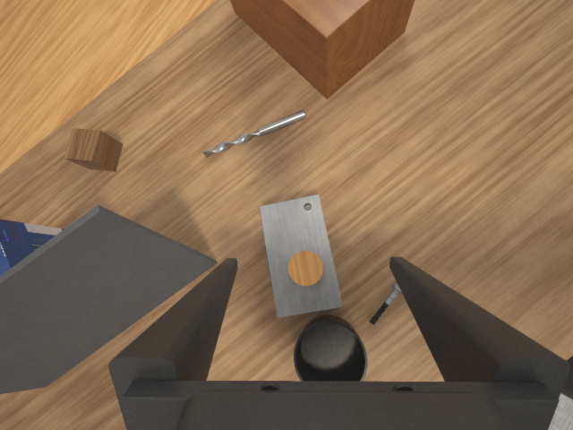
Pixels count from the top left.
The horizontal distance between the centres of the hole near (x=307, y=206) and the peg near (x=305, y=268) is 4.3 cm.
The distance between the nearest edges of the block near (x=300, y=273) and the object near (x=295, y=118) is 6.6 cm.
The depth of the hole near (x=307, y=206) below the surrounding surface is 0.6 cm.
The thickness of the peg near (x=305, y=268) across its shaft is 2.3 cm.
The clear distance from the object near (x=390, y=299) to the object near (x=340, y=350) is 1.2 cm.
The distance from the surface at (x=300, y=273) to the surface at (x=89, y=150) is 20.8 cm.
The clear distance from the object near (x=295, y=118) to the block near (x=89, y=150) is 8.6 cm.
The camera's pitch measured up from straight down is 14°.
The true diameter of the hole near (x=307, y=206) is 0.6 cm.
